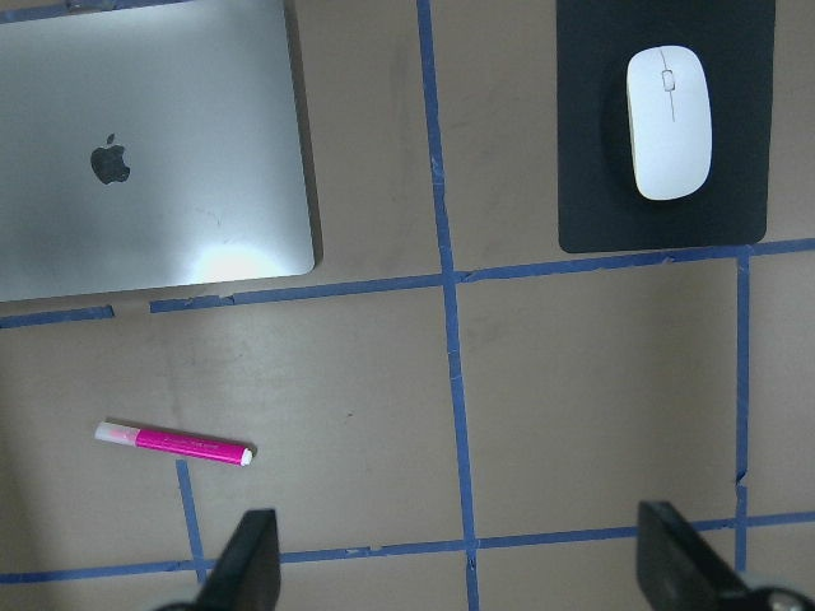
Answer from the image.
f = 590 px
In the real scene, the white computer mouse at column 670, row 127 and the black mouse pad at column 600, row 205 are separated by 7.5 centimeters, point to point.
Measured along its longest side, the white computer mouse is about 11.3 centimeters.
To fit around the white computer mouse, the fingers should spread 6.1 centimeters.
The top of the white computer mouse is 2.3 centimeters above the work surface.
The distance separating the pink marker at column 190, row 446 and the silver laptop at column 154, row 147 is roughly 25.1 centimeters.
